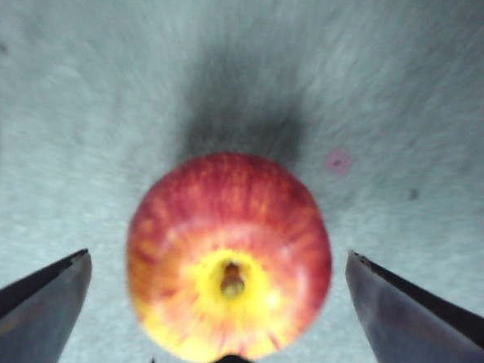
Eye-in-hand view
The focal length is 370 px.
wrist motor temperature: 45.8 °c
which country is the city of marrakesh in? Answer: morocco
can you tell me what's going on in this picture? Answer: a red and yellow apple sits on a mottled grey surface, with its stem facing the camera. dark gripper fingers reach in from the left and right edges, one on each side of it. there's also a small pinkish spot on the surface nearby.
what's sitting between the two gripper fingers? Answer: a red and yellow apple
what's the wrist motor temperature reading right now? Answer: 45.8 °c
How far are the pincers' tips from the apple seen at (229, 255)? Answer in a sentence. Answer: The distance from the fingertips to the apple seen at (229, 255) is 2 cm.
